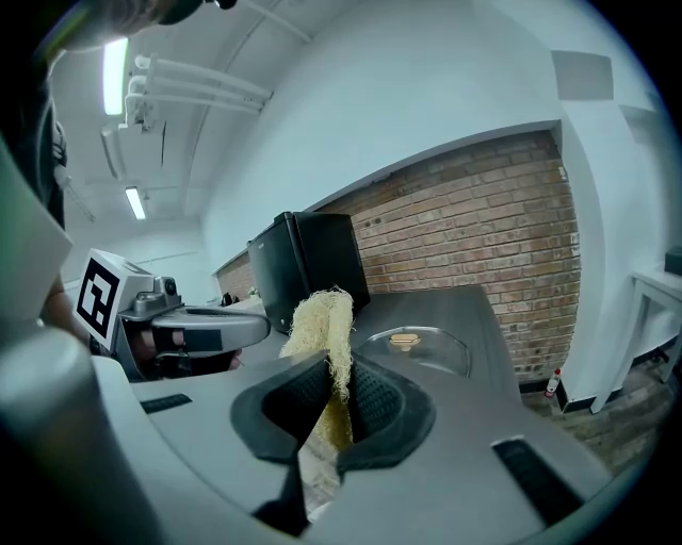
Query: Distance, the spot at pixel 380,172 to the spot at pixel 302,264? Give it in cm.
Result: ~63.7 cm
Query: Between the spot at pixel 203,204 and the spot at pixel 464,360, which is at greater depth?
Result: The spot at pixel 203,204
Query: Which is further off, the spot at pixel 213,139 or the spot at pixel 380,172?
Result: The spot at pixel 213,139
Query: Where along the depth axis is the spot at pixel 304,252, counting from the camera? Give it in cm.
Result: ~54.6 cm
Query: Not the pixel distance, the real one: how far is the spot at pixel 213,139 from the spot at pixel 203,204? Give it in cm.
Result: ~216.1 cm
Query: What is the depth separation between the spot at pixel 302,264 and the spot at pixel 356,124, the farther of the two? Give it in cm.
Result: ~17.6 cm
